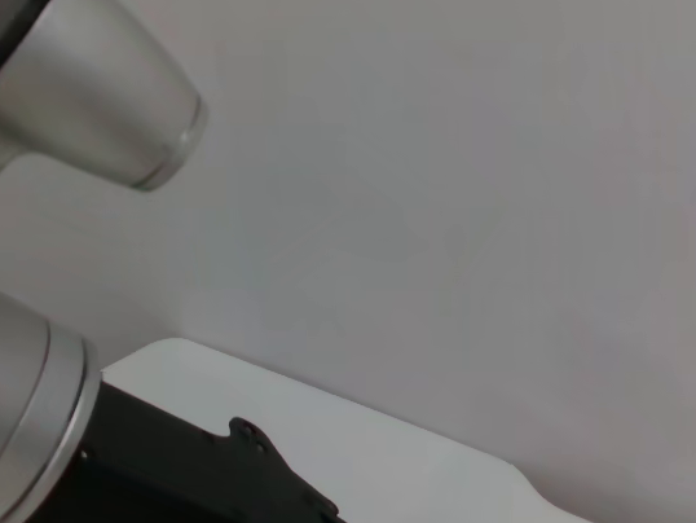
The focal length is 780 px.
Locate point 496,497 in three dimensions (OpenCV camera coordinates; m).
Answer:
(0.100, 0.159, 0.529)

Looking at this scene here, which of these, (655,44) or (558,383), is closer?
(655,44)

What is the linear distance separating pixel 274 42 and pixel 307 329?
0.23m

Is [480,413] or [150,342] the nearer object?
[480,413]

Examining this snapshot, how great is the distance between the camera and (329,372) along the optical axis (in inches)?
25.45

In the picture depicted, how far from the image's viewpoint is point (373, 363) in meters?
0.61

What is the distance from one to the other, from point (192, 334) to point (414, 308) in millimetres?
282

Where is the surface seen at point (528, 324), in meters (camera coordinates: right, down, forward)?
(0.114, 0.040, 0.496)

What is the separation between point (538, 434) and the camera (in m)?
0.53

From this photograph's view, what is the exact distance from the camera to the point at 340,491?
0.55 meters

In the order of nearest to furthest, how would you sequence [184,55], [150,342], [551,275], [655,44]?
[655,44]
[551,275]
[184,55]
[150,342]

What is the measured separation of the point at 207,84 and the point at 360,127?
0.14 metres

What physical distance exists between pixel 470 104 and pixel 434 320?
0.527 feet

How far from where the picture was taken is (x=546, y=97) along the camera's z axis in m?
0.42

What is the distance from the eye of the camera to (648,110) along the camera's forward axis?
0.39m

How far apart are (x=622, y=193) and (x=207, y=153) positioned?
1.070 feet

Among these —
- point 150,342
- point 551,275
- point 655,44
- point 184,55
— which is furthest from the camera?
point 150,342

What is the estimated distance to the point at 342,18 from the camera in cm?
48.6

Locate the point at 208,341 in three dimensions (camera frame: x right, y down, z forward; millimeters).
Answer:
(-131, 75, 741)

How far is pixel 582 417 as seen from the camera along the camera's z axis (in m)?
0.50

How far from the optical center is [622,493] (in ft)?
1.67

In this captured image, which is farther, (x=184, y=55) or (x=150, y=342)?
(x=150, y=342)

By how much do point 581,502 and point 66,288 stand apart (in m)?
0.57
